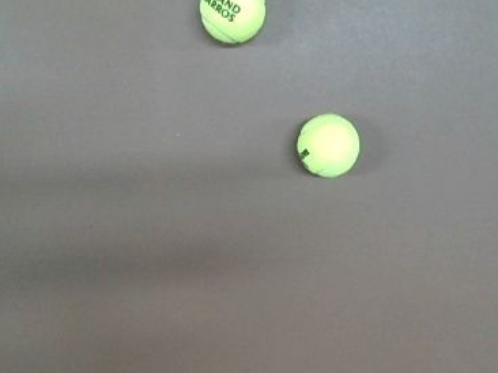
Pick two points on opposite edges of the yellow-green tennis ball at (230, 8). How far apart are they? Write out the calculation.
Real span ≈ 6.5 cm
Opposite edges: (200, 8), (264, 8)
Span in pixels = 264 − 200 = 64 px
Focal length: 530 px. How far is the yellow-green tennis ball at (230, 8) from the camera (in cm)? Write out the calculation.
Distance = focal length × real span ÷ span in pixels = 530 × 6.5 ÷ 64 = 53.8 cm
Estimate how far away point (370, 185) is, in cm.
61.5
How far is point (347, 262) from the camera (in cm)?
63.6
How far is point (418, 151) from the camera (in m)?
0.606
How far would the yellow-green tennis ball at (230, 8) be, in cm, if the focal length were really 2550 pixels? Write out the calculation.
Distance = focal length × real span ÷ span in pixels = 2550 × 6.5 ÷ 64 = 259.0 cm
